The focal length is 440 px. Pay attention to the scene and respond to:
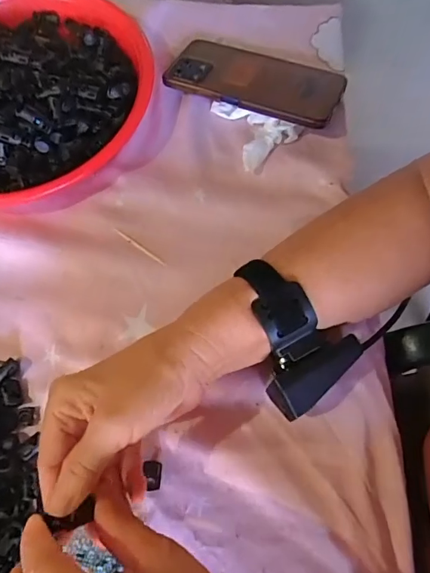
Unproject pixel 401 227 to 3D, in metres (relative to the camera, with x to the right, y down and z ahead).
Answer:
(0.129, -0.041, 0.307)

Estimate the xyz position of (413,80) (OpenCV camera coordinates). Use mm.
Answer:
(740, -769, 1651)

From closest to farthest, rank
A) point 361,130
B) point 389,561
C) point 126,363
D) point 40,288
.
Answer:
point 126,363
point 389,561
point 40,288
point 361,130

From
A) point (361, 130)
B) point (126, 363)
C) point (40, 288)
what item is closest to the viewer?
point (126, 363)

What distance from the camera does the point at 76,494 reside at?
0.782 feet

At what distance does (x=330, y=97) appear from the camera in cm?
40.3

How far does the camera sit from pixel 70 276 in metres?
0.371

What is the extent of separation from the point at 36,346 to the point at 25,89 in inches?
9.11

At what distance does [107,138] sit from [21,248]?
124 millimetres

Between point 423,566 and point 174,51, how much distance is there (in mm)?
505

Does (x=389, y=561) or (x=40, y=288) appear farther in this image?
(x=40, y=288)

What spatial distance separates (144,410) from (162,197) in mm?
207

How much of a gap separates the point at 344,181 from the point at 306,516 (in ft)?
0.875

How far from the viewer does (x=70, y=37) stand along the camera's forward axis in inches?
17.97

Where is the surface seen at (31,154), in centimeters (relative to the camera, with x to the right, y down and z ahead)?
(-16.2, -11.6, 39.0)

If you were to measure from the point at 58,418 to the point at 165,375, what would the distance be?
0.227ft

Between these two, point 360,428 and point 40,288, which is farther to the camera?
point 40,288

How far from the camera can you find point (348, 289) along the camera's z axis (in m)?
0.307

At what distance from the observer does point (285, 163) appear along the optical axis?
392 mm

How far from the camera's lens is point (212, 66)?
423mm

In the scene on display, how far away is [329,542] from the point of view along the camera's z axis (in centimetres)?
29.3

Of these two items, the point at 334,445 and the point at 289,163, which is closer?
the point at 334,445

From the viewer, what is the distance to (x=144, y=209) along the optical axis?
1.271ft
